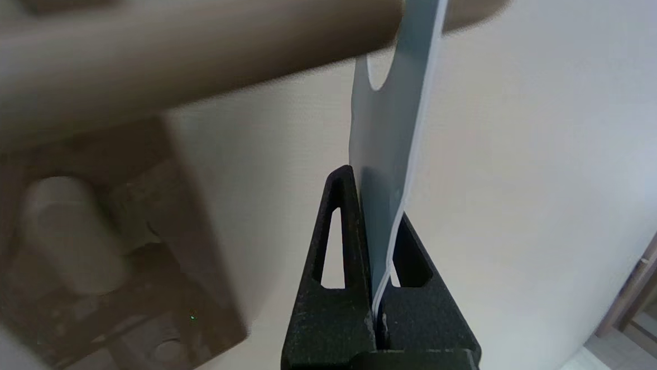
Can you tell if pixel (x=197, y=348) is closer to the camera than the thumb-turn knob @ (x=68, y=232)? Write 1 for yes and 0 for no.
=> 0
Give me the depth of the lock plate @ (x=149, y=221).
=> The depth is 129 millimetres.
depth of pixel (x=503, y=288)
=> I'd say 422 millimetres.
